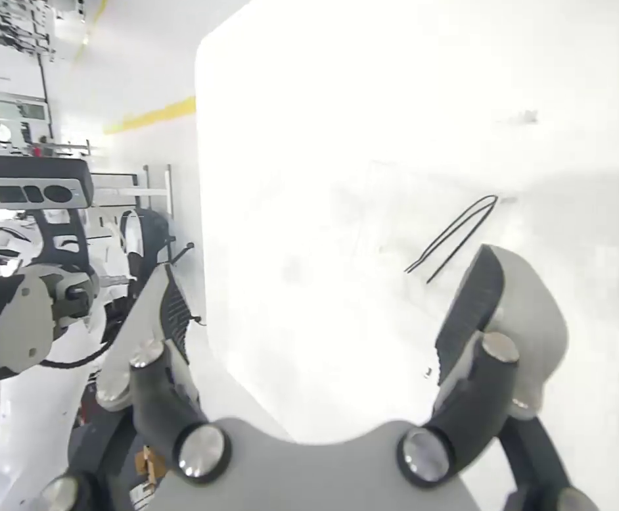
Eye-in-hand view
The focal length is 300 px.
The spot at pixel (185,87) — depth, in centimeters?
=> Approx. 218.2 centimeters
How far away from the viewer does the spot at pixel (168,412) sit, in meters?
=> Approx. 0.071 meters
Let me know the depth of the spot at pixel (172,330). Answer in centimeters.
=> Approx. 9.7 centimeters
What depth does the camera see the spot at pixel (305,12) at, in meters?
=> Approx. 0.300 meters
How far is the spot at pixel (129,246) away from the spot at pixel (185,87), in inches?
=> Approx. 58.8 inches
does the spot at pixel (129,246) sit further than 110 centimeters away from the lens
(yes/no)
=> Yes
